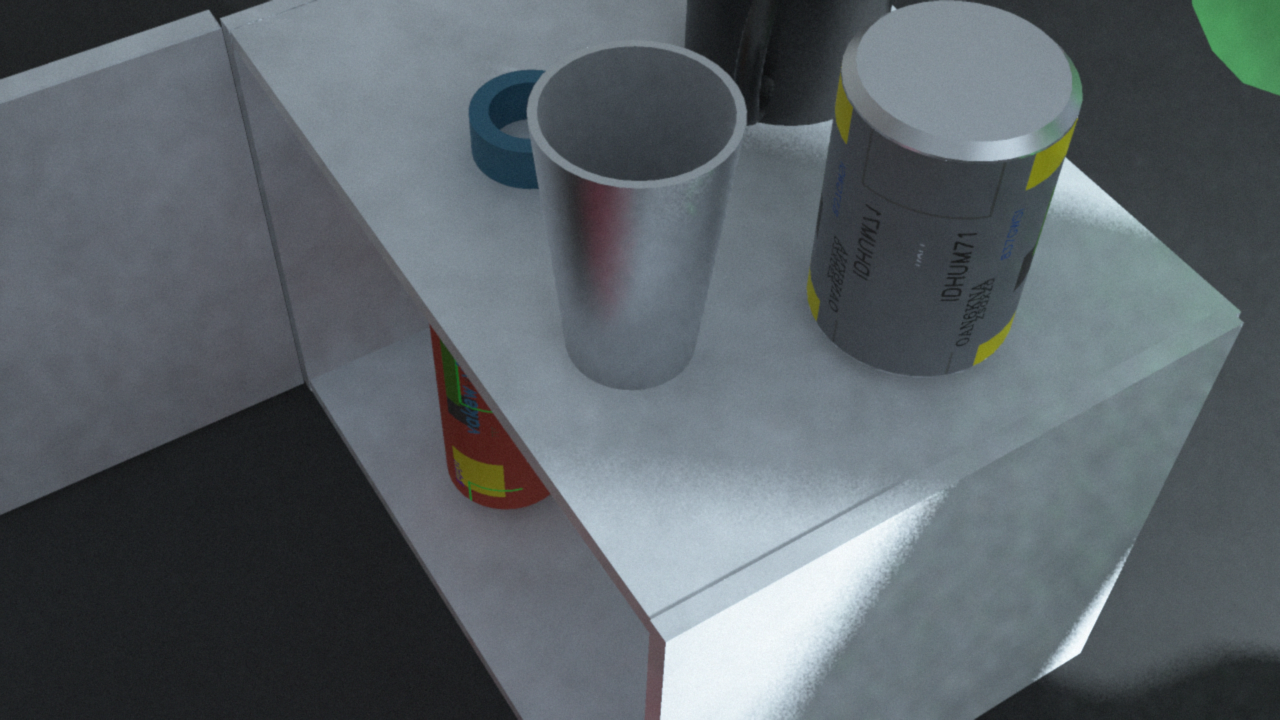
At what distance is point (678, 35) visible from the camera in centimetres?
65.5

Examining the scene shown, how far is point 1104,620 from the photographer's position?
0.760m

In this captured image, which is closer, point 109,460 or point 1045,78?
point 1045,78

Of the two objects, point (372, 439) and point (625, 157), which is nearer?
point (625, 157)

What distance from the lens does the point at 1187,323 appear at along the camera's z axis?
0.560m

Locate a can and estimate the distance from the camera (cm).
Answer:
(937,184), 46.6 cm

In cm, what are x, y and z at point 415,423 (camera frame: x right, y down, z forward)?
(-11.8, 3.3, 81.5)

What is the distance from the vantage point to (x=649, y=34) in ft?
2.149

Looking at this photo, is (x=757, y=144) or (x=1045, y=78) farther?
(x=757, y=144)

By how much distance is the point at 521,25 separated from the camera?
65.7 cm

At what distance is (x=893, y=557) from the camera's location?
0.528m

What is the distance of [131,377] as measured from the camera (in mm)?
765

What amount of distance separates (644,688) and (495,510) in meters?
0.123

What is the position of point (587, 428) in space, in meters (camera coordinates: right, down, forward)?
(-0.018, 0.023, 0.524)

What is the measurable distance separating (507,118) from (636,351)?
5.74 inches

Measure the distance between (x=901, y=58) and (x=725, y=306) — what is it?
120 millimetres

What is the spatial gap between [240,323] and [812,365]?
353mm

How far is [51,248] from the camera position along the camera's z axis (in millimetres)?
683

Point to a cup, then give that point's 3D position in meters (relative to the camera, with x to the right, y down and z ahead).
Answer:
(634,230), at (-0.002, -0.038, 0.462)
